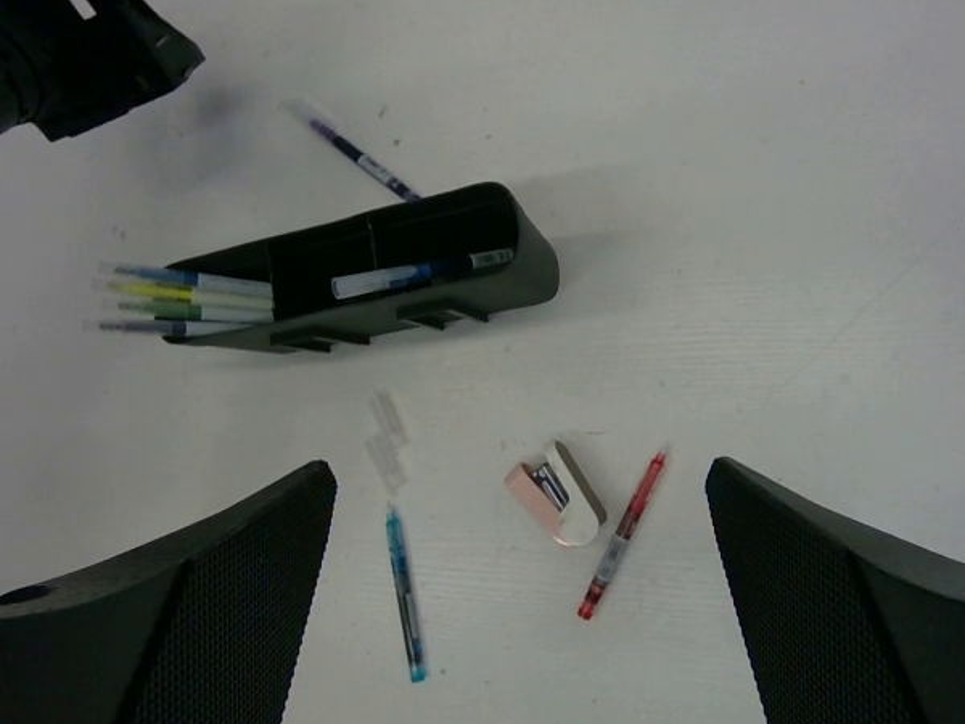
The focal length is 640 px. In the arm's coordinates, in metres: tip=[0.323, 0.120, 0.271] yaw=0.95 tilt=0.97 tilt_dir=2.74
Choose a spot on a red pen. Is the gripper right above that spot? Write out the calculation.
Red pen: at (605, 571)
Spot straight below the gripper: (653, 434)
Offset right in the picture ≈ -0.030 m
Offset up in the picture ≈ -0.085 m
Picture right, in the arm's axes = (cos(yaw), sin(yaw)) = (cos(0.95), sin(0.95)) = (0.582, 0.813)
Picture up, in the arm's axes = (-sin(yaw), cos(yaw)) = (-0.813, 0.582)
Move = offset right × picture right + offset up × picture up = -0.030 × (0.582, 0.813) + (-0.085) × (-0.813, 0.582) = (0.052, -0.074) m
Target = tip + move = (0.323, 0.120) + (0.052, -0.074) = (0.375, 0.046) m
Length of the move = √(0.052² + (-0.074)²) = 0.090 m
Lined up (within 0.02 m)? 0.090 ≥ 0.02, so no
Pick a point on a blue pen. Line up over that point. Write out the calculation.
Blue pen: at (394, 533)
Spot straight below the gripper: (653, 434)
Offset right in the picture ≈ -0.179 m
Offset up in the picture ≈ -0.070 m
Picture right, in the arm's axes = (cos(yaw), sin(yaw)) = (cos(0.95), sin(0.95)) = (0.582, 0.813)
Picture up, in the arm's axes = (-sin(yaw), cos(yaw)) = (-0.813, 0.582)
Move = offset right × picture right + offset up × picture up = -0.179 × (0.582, 0.813) + (-0.070) × (-0.813, 0.582) = (-0.047, -0.186) m
Target = tip + move = (0.323, 0.120) + (-0.047, -0.186) = (0.276, -0.066) m
Length of the move = √((-0.047)² + (-0.186)²) = 0.192 m
Lined up before moving (within 0.02 m)? 0.192 ≥ 0.02, so no
